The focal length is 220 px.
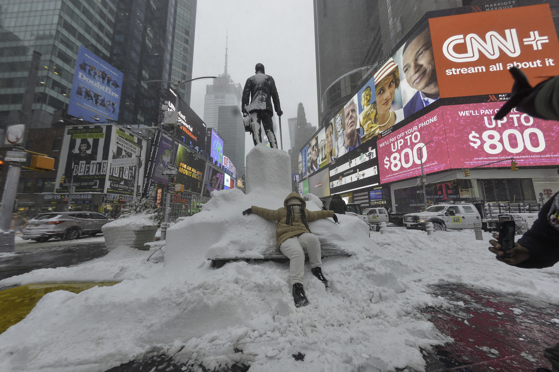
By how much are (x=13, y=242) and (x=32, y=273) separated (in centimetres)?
530

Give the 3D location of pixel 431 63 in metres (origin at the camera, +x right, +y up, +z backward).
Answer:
(15.93, 12.88, -22.64)

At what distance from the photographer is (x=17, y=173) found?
7504 millimetres

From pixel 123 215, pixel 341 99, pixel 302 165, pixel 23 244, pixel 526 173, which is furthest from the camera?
pixel 302 165

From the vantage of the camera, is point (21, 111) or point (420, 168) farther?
point (420, 168)

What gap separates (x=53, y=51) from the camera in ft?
99.3

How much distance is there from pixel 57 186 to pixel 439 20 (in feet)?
152

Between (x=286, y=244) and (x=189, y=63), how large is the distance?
72019 millimetres

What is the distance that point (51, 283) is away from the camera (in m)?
3.92

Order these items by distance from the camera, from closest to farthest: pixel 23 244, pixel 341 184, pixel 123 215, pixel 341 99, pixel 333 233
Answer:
pixel 333 233 → pixel 123 215 → pixel 23 244 → pixel 341 184 → pixel 341 99

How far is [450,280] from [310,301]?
9.22 feet

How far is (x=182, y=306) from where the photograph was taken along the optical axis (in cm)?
232

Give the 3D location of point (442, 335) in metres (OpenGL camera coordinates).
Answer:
(1.58, -1.45, -2.09)

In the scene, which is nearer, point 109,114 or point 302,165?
point 109,114

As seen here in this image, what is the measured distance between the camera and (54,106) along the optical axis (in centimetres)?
2959

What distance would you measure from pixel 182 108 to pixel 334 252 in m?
37.6

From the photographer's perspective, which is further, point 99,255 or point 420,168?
point 420,168

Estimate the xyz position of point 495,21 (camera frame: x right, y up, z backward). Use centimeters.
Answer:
(2233, 1698, -2234)

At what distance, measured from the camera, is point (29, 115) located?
7.55m

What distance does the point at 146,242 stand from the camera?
6.46 metres

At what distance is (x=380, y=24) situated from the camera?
45094mm

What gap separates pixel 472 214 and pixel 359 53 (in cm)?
7701

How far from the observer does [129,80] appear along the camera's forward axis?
4181 centimetres
